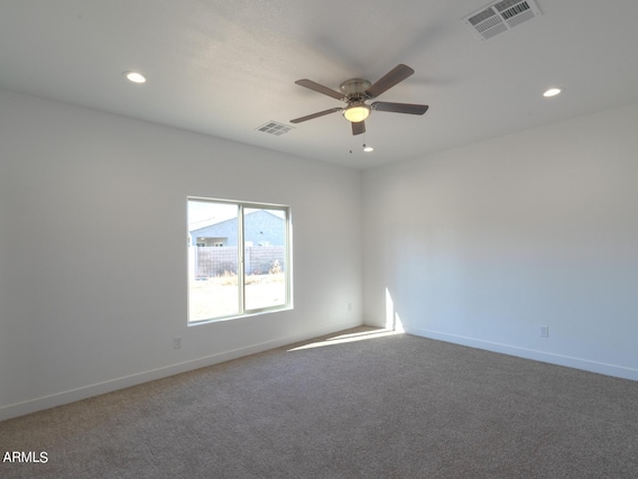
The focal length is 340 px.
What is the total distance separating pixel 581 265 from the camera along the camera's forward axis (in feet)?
12.2

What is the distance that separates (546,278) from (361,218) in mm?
2999

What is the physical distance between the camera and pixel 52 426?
2754mm

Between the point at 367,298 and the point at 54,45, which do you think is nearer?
the point at 54,45

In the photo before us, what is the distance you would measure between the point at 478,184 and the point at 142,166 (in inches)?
164

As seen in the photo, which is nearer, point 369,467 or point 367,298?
point 369,467

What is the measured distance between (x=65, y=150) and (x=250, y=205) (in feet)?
6.82

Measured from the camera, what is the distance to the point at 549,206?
12.9 ft

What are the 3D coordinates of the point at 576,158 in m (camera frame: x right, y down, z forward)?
(2.89, -0.90, 3.72)

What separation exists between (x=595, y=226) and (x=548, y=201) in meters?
0.54

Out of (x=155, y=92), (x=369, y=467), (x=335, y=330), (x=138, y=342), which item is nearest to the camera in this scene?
(x=369, y=467)

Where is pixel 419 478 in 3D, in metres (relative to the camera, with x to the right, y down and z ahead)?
(0.61, 1.44, 2.02)

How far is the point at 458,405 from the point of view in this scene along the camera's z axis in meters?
2.91

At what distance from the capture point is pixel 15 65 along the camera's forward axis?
8.50 feet

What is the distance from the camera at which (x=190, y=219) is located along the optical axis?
409cm

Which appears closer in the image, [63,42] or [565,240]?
[63,42]

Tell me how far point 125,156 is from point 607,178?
5.10 metres

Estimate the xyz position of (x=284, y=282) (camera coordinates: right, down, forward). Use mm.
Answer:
(-513, 636, 5048)

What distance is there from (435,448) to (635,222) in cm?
309

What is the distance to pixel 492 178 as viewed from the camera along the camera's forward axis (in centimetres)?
441

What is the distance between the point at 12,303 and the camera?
295 cm

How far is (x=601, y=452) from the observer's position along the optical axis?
7.26 feet

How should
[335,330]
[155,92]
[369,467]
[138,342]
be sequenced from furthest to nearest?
[335,330]
[138,342]
[155,92]
[369,467]
